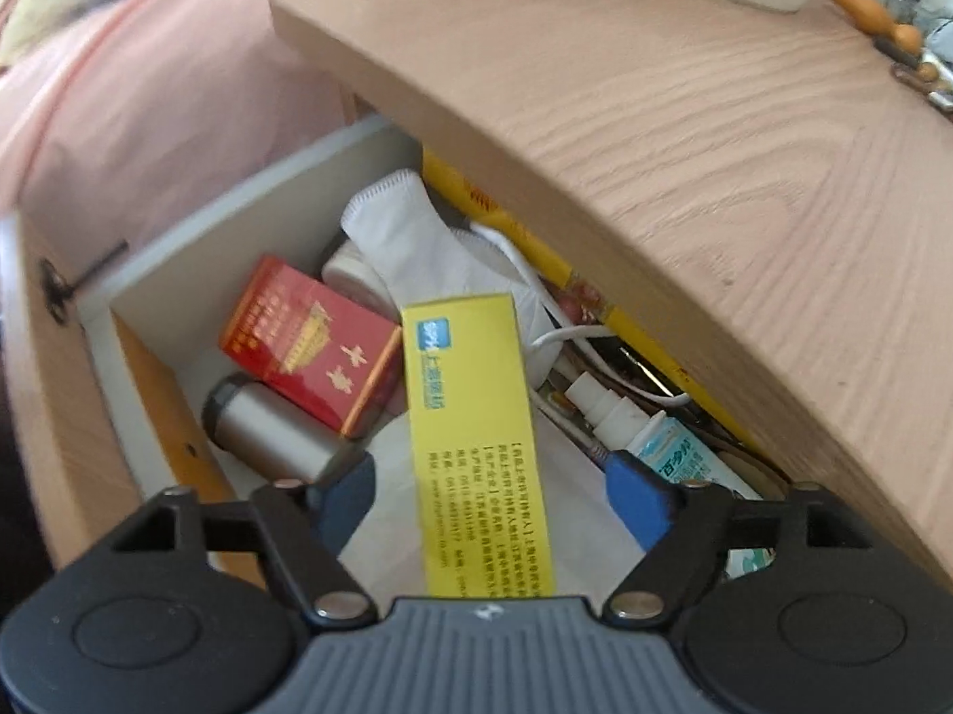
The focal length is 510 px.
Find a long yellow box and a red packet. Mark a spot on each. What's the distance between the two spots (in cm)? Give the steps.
Long yellow box: pixel (473, 441), depth ≈ 16.4 cm
Red packet: pixel (322, 350), depth ≈ 21.5 cm
Offset in the image plane ≈ 7.5 cm
Depth offset = 21.5 − 16.4 = 5.1 cm
Total distance = √(offset in the image plane² + depth offset²) = √(7.5² + 5.1²) = 9.1 cm
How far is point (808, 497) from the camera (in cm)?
8.3
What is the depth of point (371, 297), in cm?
22.9
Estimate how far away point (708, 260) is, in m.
0.12
